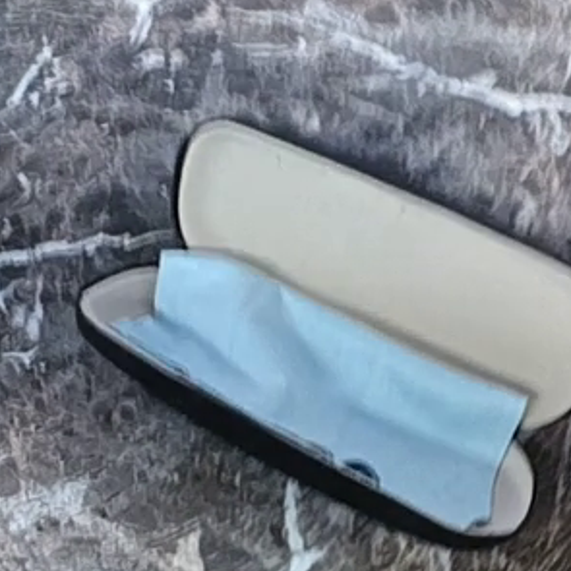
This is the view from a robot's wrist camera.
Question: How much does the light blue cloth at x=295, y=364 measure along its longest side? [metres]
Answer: 0.13 metres

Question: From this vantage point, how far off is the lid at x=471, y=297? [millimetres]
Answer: 209 millimetres

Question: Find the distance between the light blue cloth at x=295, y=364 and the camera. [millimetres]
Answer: 208 millimetres

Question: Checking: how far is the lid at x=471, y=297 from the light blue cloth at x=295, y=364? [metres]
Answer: 0.06 metres

